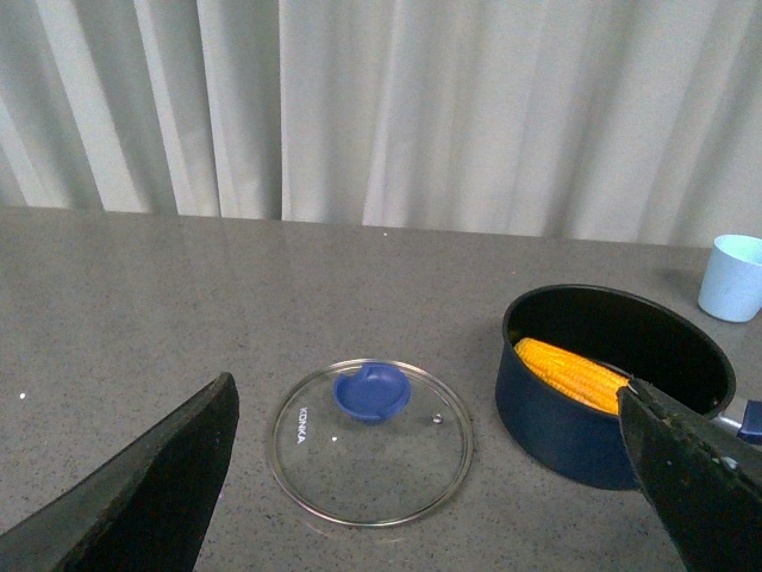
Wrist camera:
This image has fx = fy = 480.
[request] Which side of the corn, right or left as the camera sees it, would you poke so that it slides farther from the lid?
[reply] left
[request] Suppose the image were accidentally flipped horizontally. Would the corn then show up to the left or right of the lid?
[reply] left
